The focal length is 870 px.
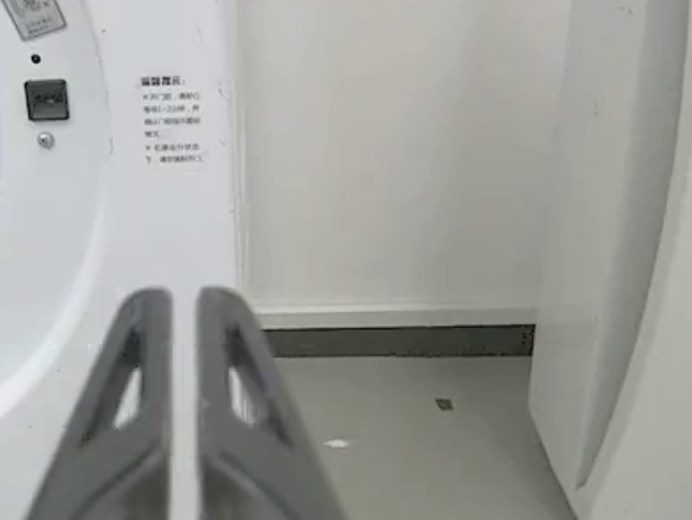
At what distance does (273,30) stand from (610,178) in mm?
380

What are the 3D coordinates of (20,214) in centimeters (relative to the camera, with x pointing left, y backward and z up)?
(18.1, -46.2, 2.6)

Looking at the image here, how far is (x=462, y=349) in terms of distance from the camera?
1.099 meters

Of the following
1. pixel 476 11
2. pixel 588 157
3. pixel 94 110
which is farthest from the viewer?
pixel 476 11

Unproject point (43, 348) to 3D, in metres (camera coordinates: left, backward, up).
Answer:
(0.179, -0.493, -0.052)

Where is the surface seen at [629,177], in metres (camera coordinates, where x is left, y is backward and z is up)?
(-0.205, -0.691, 0.062)

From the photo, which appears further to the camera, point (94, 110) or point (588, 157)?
point (588, 157)

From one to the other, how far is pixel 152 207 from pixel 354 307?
63.1cm

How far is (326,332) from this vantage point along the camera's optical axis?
107.3 cm

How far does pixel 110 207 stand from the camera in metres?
0.451

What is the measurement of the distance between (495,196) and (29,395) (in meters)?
0.647

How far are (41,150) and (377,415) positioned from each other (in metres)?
0.637

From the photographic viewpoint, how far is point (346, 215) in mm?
1013

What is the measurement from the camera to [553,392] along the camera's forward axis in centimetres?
89.3

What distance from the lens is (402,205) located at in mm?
1013

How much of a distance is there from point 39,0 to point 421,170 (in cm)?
62.7

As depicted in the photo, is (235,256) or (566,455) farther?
(566,455)

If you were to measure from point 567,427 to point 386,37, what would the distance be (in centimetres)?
42.5

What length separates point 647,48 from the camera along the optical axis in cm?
64.5

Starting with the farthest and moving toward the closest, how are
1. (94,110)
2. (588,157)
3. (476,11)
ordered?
(476,11)
(588,157)
(94,110)

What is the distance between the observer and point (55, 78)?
0.431m

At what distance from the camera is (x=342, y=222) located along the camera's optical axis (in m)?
1.017
